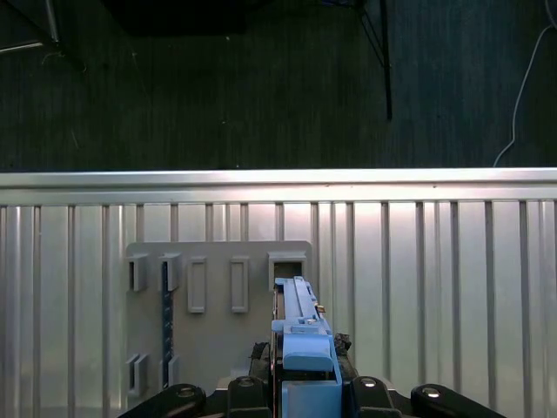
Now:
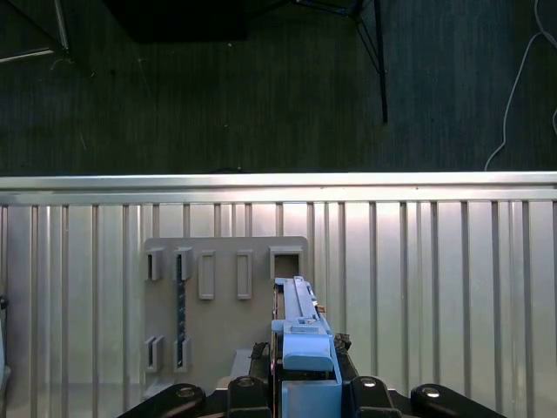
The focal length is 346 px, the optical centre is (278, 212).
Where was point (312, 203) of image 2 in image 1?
[317, 203]
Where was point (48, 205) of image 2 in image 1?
[18, 206]
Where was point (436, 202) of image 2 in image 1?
[457, 202]
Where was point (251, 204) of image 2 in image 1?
[247, 204]
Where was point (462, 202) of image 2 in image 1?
[486, 202]
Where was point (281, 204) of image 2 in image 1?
[281, 204]
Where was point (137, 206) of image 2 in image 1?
[119, 207]
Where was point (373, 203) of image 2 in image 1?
[386, 203]
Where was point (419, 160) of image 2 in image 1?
[425, 158]
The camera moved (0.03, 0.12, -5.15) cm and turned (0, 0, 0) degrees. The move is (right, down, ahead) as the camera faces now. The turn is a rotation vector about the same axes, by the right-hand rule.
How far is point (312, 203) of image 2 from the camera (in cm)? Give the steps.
Same point in image 1: (317, 203)
Lens distortion: small
With the camera's turn undone = (317, 203) rotated by (0, 0, 0) degrees = (317, 203)
Shift in x = 317 - 312 = 5 px, too small to triangulate
Estimated depth ~ 44.4 cm
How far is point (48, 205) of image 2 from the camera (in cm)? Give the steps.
Same point in image 1: (18, 206)
Lens distortion: small
With the camera's turn undone = (18, 206) rotated by (0, 0, 0) degrees = (18, 206)
Shift in x = 18 - 48 = -30 px
Pixels from centre = 18 - 278 = -260 px
Depth = (focal length * move right - pixels from centre * move ahead) / shift = (346 * 0.03 - (-260) * (-5.15)) / (-30) = (10.38 - 1339) / (-30) = -1328.62 / (-30) = 44.3 cm
